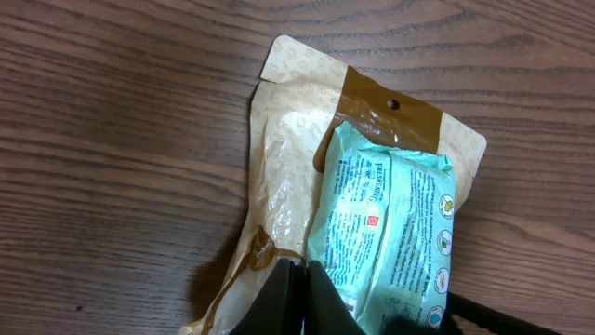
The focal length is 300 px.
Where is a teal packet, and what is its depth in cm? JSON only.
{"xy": [381, 236], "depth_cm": 15.4}
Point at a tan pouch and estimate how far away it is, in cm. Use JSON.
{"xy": [319, 94], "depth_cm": 16.0}
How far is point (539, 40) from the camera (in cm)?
19.7
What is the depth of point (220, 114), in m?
0.167
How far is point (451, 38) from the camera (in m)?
0.185
